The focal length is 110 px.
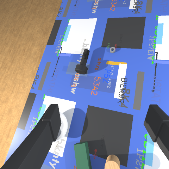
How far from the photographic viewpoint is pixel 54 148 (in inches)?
12.42

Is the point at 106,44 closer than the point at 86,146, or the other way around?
the point at 86,146

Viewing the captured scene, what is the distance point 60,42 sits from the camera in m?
0.422

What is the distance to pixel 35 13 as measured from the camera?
1691 mm

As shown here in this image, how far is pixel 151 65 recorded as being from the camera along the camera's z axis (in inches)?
11.68

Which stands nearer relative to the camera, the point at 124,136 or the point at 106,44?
the point at 124,136

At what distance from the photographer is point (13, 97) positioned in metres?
1.352

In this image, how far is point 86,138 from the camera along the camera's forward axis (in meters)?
0.297

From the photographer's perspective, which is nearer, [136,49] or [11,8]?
[136,49]

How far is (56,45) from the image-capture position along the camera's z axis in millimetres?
426

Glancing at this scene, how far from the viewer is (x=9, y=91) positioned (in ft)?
4.576

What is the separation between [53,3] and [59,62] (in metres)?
1.719

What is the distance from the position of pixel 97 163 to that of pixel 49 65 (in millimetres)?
349

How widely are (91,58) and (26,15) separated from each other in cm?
193.9

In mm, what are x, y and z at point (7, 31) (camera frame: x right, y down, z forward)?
(-1210, -849, 1770)

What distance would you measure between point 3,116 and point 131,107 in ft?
4.989

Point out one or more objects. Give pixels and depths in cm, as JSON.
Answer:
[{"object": "nut", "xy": [112, 48], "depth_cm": 34.4}, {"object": "block", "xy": [82, 155], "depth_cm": 26.7}, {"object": "bolt", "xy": [82, 66], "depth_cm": 32.2}, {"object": "cylinder", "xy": [112, 162], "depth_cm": 22.9}]

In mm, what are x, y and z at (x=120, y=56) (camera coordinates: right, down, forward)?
(116, -90, 333)
